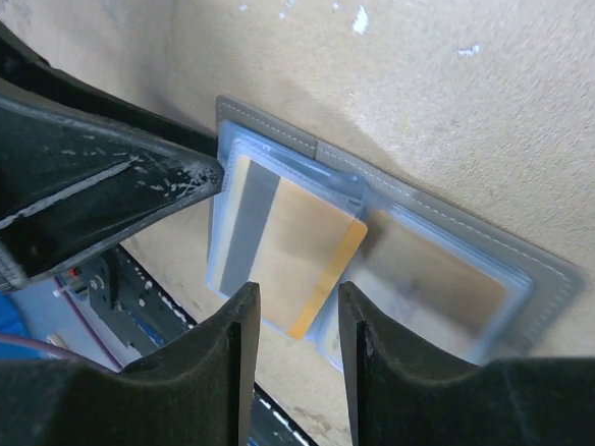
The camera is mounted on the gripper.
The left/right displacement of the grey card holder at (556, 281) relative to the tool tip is 8.1 centimeters right.
